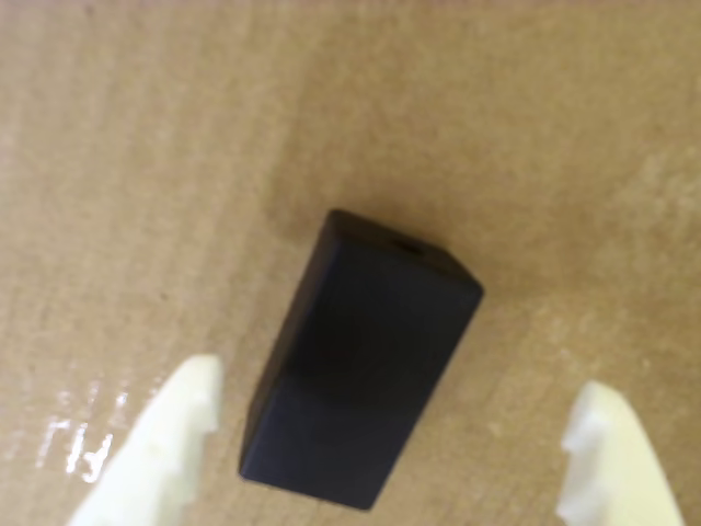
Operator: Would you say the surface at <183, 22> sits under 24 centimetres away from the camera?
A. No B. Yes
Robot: B
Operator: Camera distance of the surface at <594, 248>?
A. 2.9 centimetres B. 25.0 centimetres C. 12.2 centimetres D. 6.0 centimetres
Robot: C
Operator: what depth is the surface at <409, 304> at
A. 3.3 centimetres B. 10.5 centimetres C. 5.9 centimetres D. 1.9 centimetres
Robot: B
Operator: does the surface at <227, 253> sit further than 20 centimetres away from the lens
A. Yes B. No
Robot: B
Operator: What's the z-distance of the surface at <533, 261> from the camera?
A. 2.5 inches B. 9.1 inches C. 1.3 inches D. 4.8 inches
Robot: D
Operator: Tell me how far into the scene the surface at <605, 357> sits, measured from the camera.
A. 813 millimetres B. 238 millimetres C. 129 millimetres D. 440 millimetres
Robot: C
